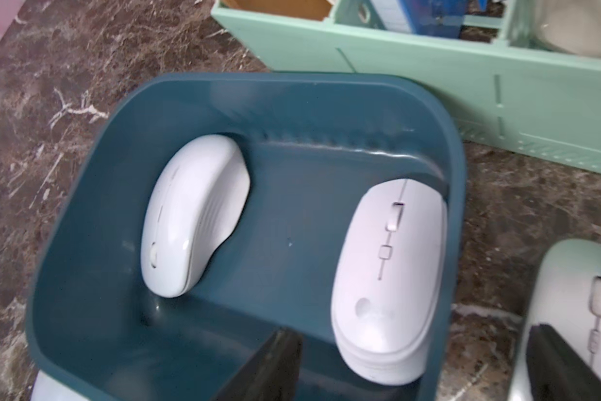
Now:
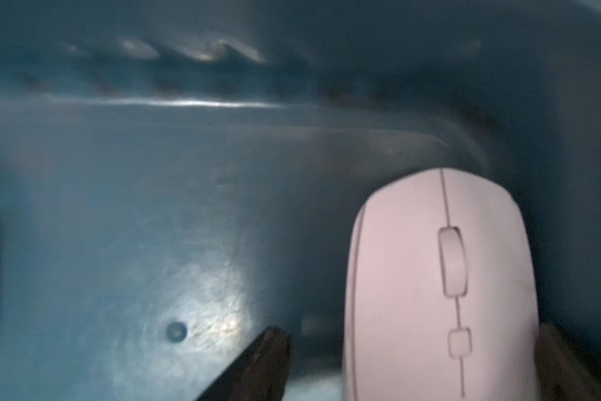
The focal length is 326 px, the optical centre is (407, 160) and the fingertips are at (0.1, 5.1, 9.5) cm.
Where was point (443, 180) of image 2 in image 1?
[405, 184]
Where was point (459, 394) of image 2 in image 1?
[377, 277]
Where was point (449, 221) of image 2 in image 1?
[400, 200]
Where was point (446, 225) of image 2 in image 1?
[397, 202]
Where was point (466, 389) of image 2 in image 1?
[382, 276]
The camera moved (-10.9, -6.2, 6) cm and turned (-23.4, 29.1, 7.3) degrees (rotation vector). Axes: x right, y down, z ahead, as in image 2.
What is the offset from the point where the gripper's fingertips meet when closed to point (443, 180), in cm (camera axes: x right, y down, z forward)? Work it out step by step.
Same point in image 1: (405, 184)
Lens distortion: small
Without the rotation = (405, 184) rotated by (23.4, -29.1, -7.3) degrees = (209, 49)
Disparity in x = 209 - 443 = -234 px
Pixels from centre = 209 - 407 = -198 px
Depth = (focal length * move right - pixels from centre * move ahead) / disparity = (326 * (-10.9) - (-198) * 6) / (-234) = (-3553.4 - (-1188)) / (-234) = -2365.4 / (-234) = 10.1 cm
Right of the camera = (x - centre x) * depth / focal length = (443 - 407) * 10.1 / 326 = 1.1 cm
Down from the camera = (y - centre y) * depth / focal length = (180 - 160) * 10.1 / 326 = 0.6 cm
From the fingertips = (right, down, depth) - fingertips = (1.1, 0.6, 10.1) - (0.1, 5.1, 9.5) = (1.0, -4.5, 0.6) cm
Between the fingers? no
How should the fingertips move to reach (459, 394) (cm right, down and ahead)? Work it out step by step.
Same point in image 1: (377, 277)
Lens distortion: small
Without the rotation = (377, 277) rotated by (23.4, -29.1, -7.3) degrees = (201, 160)
Disparity in x = 201 - 459 = -258 px
Pixels from centre = 201 - 407 = -206 px
Depth = (focal length * move right - pixels from centre * move ahead) / disparity = (326 * (-10.9) - (-206) * 6) / (-258) = (-3553.4 - (-1236)) / (-258) = -2317.4 / (-258) = 9.0 cm
Right of the camera ~ 1.4 cm
Down from the camera ~ 6.0 cm
From the fingertips = (right, down, depth) - fingertips = (1.4, 6.0, 9.0) - (0.1, 5.1, 9.5) = (1.3, 0.9, -0.5) cm
Between the fingers? yes
